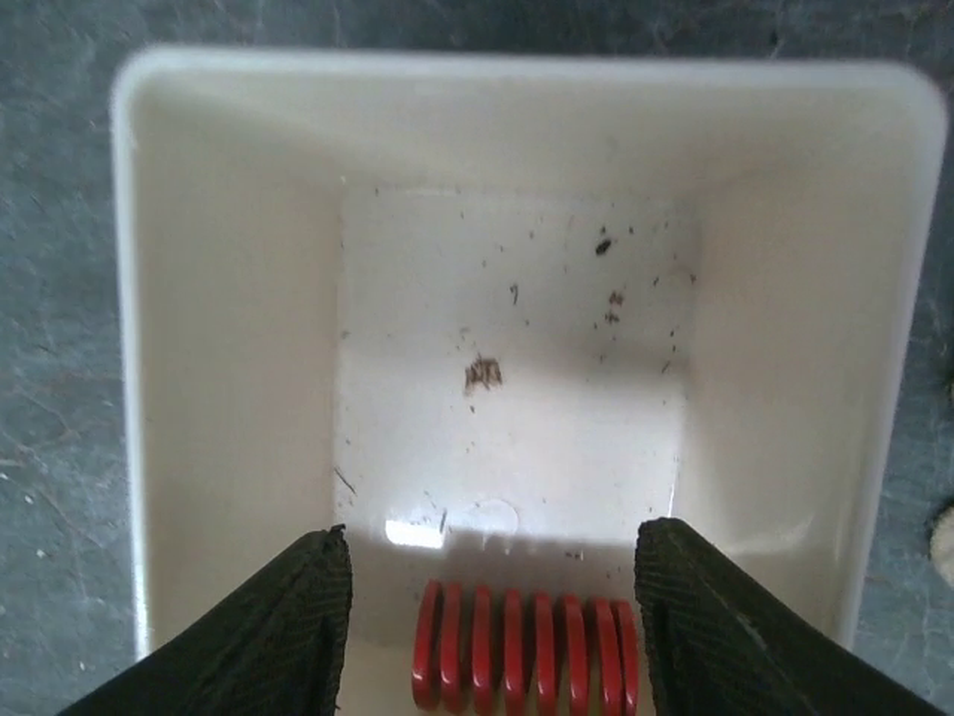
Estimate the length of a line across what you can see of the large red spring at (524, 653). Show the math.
Real size ≈ 5.3 cm
Edges: (415, 644), (637, 664)
Size in pixels = sqrt((637 - 415)^2 + (664 - 644)^2) = 223 px
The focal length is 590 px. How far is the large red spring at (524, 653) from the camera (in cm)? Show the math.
Depth = focal length * real size / size in pixels = 590 * 5.3 / 223 = 14.0 cm
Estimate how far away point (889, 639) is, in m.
0.155
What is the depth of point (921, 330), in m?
0.142
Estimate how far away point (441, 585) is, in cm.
16.3
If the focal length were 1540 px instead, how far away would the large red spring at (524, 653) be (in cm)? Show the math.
Depth = focal length * real size / size in pixels = 1540 * 5.3 / 223 = 36.6 cm
